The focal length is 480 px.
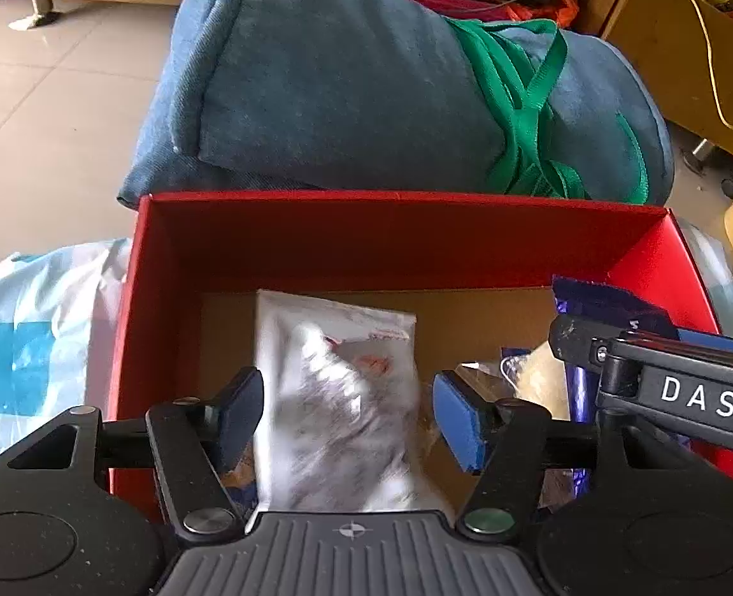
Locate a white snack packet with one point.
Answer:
(346, 400)

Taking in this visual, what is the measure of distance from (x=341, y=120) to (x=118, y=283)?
0.481 feet

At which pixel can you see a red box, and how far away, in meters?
(403,229), 0.222 meters

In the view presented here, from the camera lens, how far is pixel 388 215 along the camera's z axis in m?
0.213

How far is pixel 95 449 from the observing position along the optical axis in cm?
7.5

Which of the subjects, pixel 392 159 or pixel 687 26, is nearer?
pixel 392 159

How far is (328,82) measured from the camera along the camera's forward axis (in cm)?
21.9

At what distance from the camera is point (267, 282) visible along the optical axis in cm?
24.4

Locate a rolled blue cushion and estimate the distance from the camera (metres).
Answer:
(353, 83), 0.225 metres

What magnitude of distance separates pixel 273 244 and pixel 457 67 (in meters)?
0.162

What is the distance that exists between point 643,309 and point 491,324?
9.1 cm

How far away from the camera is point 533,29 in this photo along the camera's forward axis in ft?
0.935

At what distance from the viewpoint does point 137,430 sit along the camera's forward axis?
0.302 ft

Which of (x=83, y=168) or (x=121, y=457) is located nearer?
(x=121, y=457)

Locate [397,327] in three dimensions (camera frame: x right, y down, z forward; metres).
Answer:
(0.013, 0.012, 0.201)

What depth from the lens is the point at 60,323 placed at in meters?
0.220

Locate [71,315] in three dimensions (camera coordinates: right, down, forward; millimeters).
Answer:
(-159, 11, 222)

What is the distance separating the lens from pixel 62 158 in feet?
1.931

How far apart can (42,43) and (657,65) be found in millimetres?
1163

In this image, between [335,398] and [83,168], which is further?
[83,168]
